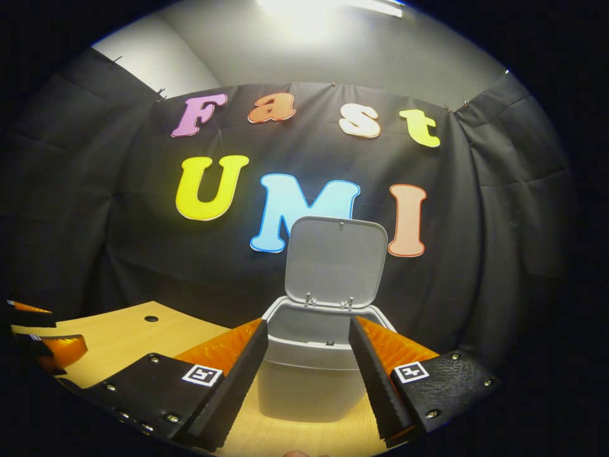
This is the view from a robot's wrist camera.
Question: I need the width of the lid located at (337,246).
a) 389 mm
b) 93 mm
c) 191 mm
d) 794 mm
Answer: c

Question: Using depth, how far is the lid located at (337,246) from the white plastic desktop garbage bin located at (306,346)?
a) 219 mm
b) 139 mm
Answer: a

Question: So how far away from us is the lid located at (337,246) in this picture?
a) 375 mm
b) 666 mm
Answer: a

